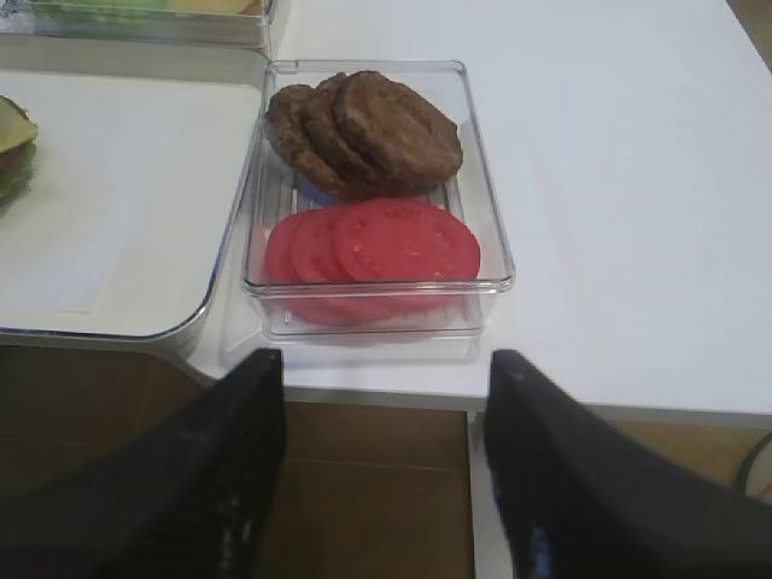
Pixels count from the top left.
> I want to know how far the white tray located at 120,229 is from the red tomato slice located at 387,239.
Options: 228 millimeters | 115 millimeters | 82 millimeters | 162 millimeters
162 millimeters
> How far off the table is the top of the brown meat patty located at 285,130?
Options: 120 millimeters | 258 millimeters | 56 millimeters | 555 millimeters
56 millimeters
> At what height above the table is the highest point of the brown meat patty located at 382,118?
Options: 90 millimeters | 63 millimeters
63 millimeters
